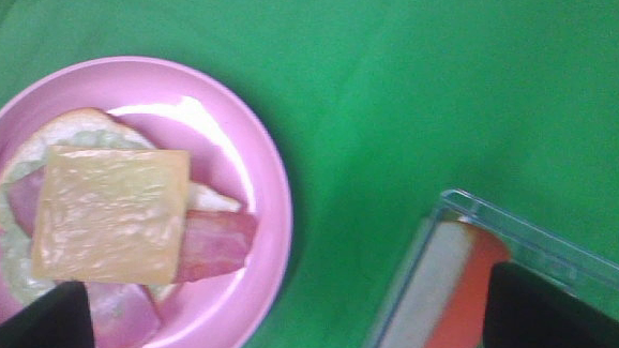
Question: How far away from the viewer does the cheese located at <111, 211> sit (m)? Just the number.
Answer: 0.331

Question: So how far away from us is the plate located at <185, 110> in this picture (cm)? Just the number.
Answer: 35.6

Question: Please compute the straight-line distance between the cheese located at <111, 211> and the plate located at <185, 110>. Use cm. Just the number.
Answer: 8.1

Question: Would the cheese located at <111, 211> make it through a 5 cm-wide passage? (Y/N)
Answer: N

